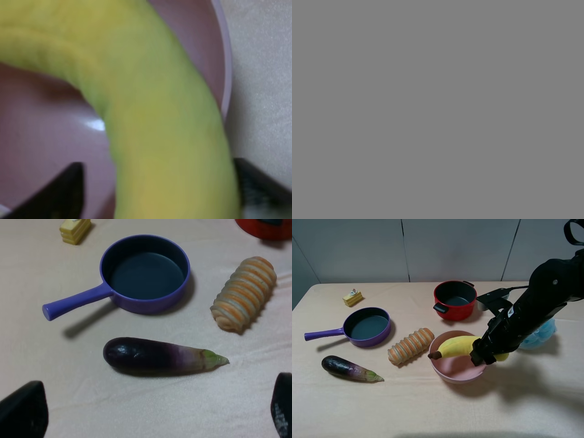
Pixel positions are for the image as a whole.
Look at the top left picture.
**Question:** How much space is there between your fingertips and the banana @ (150, 114)?
A. 0.03 m
B. 0.13 m
C. 0.08 m
D. 0.05 m
**Answer:** A. 0.03 m

